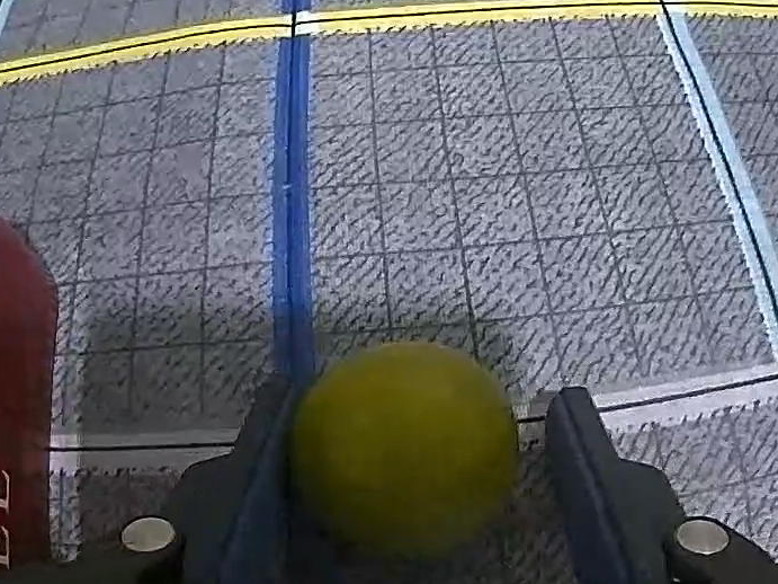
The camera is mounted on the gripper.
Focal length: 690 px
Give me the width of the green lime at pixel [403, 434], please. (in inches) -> 1.3 in
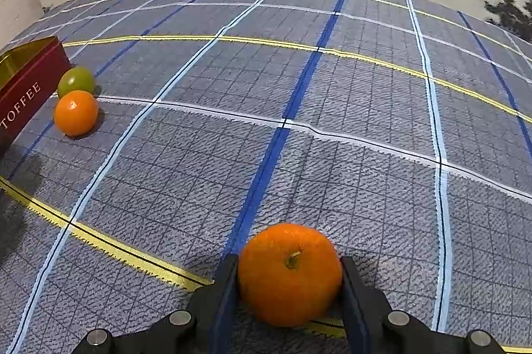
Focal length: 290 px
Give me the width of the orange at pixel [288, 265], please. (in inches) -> 1.5 in
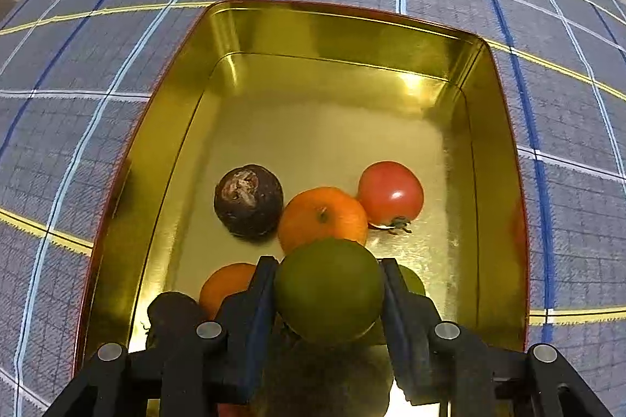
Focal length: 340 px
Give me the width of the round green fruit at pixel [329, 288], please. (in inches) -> 1.3 in
